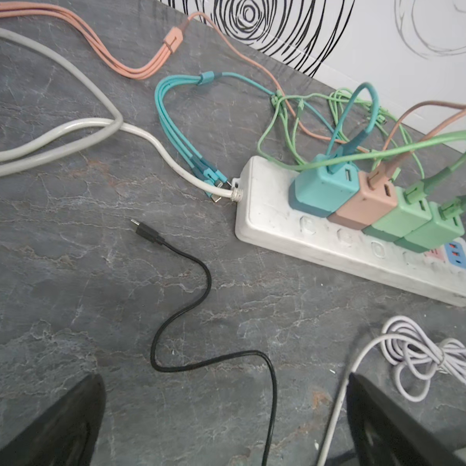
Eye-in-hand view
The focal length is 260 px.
> Suppose a light puff of air blows the long power strip slightly toward the camera's right. Do the long power strip and the teal plug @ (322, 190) end up closer together or further apart?
further apart
> Does a rightward nudge carry the long power strip toward the centre or away from the centre of the image?
away from the centre
> Would the left arm have the shorter reach to the teal plug, if arms stood at the photo's left and right edges?
no
> If a level laser beam moves downward across the image from its top, which of the teal plug or the long power strip does it cross first?
the teal plug
